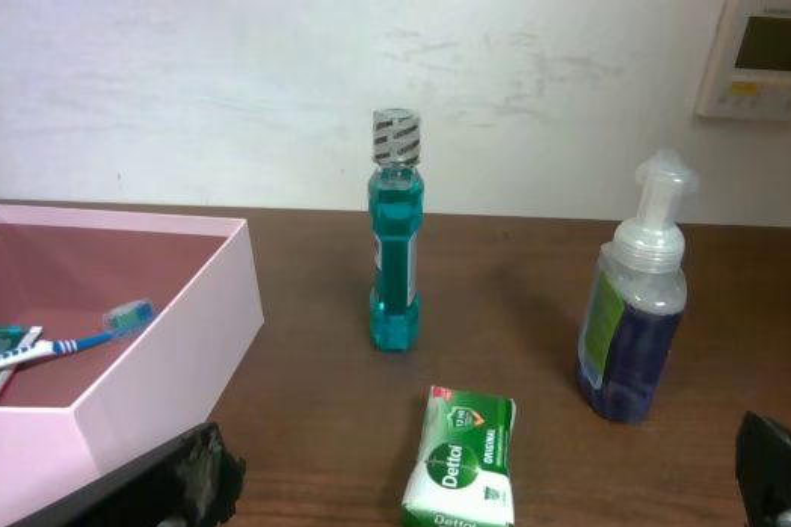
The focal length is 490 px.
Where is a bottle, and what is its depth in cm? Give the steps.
Location: (639, 296)
Opposite edges: (596, 274), (686, 296)
Size in pixels = √((686 − 596)² + (296 − 274)²) = 93 px
Physical size ≈ 5.6 cm
Distance = focal length × physical size / size in pixels = 490 × 5.6 / 93 = 29.5 cm
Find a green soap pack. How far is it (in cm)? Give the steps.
Location: (458, 499)
Opposite edges: (417, 457), (508, 471)
Size in pixels = √((508 − 417)² + (471 − 457)²) = 92 px
Physical size ≈ 4.9 cm
Distance = focal length × physical size / size in pixels = 490 × 4.9 / 92 = 26.1 cm
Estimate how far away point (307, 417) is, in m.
0.321
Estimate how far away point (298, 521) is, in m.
0.258
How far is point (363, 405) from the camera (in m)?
0.334
